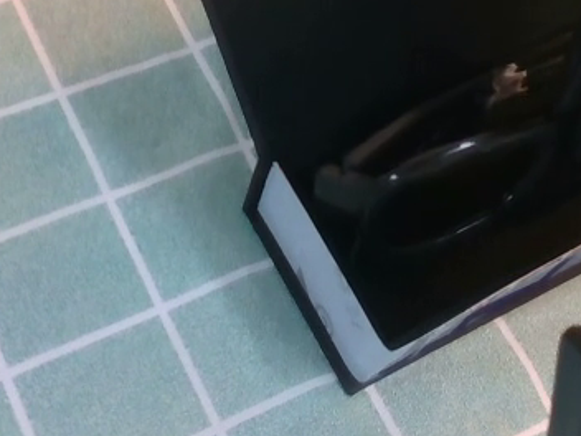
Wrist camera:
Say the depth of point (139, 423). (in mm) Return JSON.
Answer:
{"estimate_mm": 282}
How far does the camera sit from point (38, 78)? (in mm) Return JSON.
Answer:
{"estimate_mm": 320}
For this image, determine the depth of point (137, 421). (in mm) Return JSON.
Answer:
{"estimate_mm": 282}
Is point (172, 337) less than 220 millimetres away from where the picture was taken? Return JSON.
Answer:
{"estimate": false}
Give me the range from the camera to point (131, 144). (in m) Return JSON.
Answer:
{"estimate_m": 0.32}
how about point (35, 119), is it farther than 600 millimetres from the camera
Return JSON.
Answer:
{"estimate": false}
